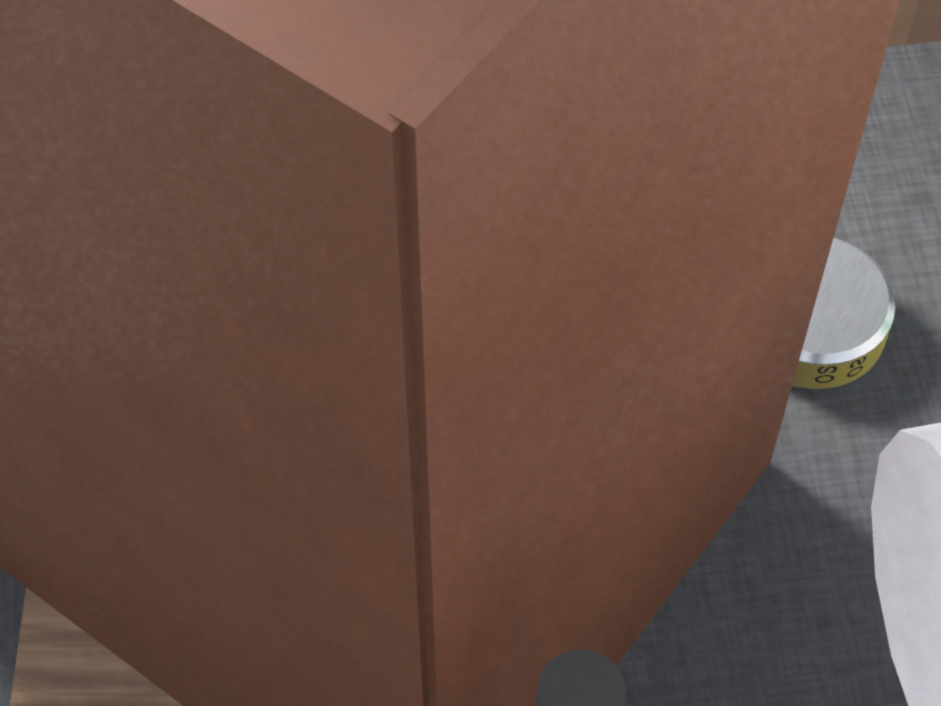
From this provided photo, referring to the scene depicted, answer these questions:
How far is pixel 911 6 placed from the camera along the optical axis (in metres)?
1.535

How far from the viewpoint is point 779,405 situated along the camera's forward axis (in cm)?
96.9

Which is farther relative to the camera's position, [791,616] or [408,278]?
[791,616]

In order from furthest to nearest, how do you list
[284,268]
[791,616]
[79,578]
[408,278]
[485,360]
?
[791,616], [79,578], [485,360], [284,268], [408,278]

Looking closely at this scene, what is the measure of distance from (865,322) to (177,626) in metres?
0.417

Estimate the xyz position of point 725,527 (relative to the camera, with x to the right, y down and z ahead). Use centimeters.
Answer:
(13.5, 9.2, 101.5)

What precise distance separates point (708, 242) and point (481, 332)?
0.576ft

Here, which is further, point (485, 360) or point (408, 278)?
point (485, 360)

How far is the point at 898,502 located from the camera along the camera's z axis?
0.544 metres

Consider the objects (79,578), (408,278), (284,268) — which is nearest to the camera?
(408,278)

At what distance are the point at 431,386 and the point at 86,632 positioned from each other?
0.519 m

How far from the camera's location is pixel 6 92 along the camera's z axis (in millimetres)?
539

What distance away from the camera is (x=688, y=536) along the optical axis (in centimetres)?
95.0

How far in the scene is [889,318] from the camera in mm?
1045

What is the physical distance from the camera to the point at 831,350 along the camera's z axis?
1.032m

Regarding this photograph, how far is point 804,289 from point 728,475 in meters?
0.128

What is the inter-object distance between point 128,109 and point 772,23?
215mm

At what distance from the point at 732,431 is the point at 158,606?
0.277 metres

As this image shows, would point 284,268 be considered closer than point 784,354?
Yes

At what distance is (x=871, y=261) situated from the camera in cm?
106.2

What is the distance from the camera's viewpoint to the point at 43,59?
50.7cm

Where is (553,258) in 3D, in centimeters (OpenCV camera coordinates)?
(2.3, -2.7, 54.4)

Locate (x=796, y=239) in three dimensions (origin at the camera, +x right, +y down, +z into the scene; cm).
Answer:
(13.5, -4.7, 79.6)
